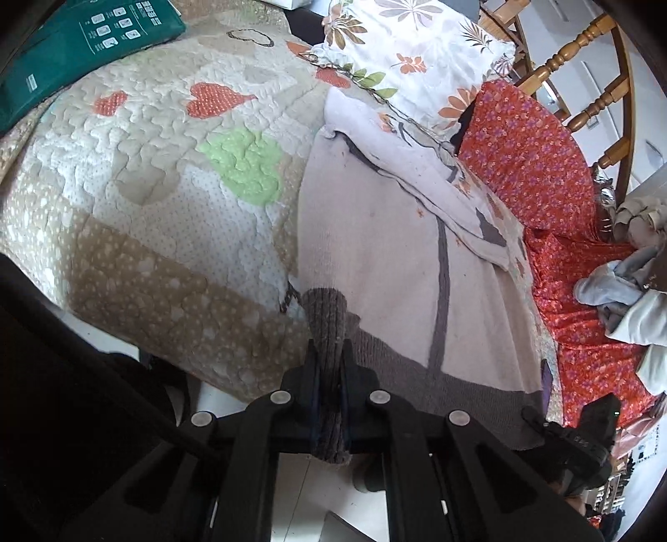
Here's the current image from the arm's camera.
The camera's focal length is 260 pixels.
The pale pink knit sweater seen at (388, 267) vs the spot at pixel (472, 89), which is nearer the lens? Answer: The pale pink knit sweater seen at (388, 267)
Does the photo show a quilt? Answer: Yes
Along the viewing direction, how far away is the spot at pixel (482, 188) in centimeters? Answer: 60.5 centimetres
